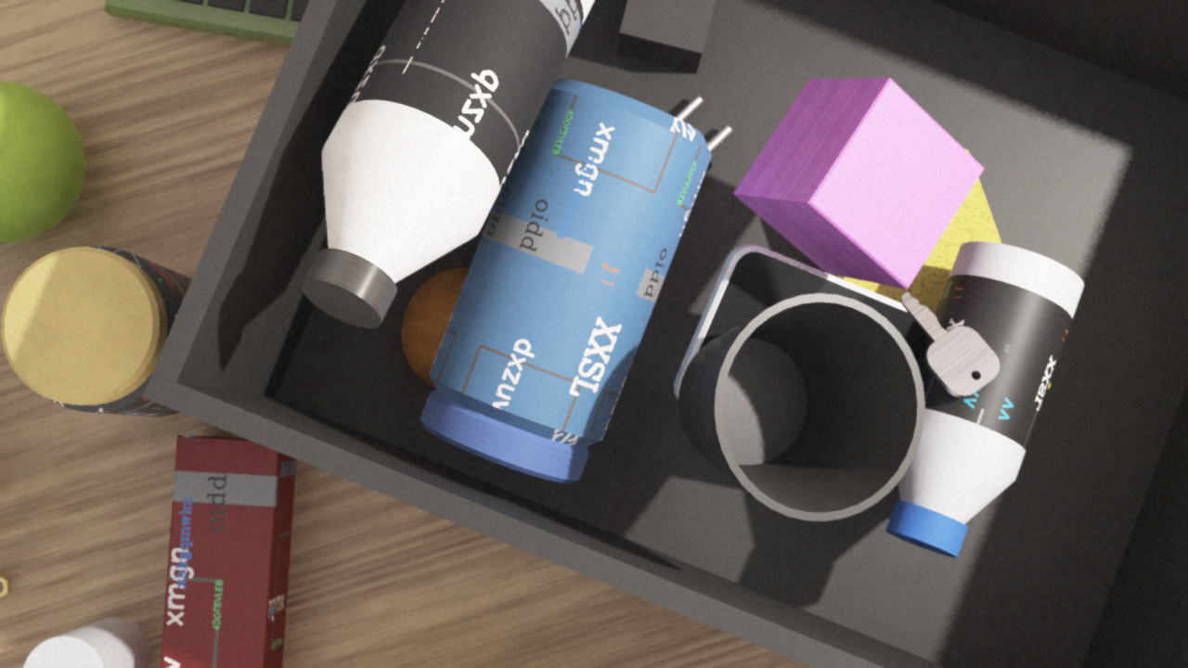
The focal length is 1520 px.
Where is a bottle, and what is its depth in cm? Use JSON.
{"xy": [1000, 413], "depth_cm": 59.6}
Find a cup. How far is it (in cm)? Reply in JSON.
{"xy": [807, 406], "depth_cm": 61.7}
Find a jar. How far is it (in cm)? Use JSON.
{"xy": [564, 281], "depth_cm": 56.3}
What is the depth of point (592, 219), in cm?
56.3
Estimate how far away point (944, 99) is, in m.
0.700
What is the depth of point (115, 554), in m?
0.686
